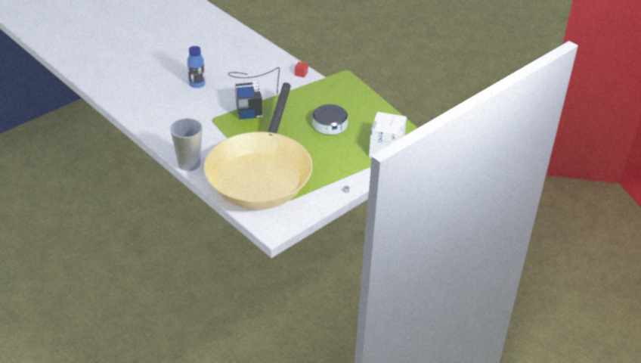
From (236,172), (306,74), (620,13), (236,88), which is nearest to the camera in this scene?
(236,172)

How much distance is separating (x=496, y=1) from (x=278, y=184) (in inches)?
99.01

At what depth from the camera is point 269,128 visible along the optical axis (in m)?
2.145

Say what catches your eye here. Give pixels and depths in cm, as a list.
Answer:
- box [249, 100]: 220.8 cm
- bottle [196, 67]: 229.7 cm

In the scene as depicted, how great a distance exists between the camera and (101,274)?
2.898m

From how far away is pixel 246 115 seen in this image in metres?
2.234

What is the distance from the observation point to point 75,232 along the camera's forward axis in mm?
3038

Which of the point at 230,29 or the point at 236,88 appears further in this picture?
the point at 230,29

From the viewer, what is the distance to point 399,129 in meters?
2.092

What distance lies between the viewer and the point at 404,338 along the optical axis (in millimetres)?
1887

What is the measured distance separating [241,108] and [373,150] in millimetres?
342

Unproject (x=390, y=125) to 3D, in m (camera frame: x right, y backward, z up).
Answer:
(0.160, -2.104, 0.128)

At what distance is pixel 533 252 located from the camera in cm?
302.7

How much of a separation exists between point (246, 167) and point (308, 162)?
146 millimetres

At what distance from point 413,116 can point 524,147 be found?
1765 mm

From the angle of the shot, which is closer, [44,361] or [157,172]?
[44,361]

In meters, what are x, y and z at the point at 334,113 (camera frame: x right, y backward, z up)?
(0.034, -2.212, 0.164)

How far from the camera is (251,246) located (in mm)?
3010
